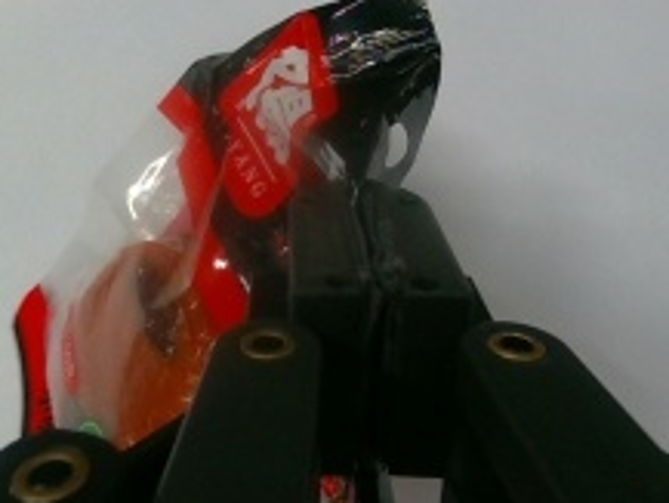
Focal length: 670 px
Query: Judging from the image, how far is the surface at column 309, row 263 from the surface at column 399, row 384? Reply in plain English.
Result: It comes to 1.8 cm.
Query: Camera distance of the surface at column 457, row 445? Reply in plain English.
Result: Maybe 8.0 cm.
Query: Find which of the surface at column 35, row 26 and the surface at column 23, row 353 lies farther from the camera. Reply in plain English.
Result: The surface at column 35, row 26 is farther.
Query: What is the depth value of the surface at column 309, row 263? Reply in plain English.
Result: The surface at column 309, row 263 sits about 8.7 cm away.
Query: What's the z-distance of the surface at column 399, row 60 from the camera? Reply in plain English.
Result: 11.1 cm.
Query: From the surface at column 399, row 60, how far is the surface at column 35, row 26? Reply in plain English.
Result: ~20.6 cm
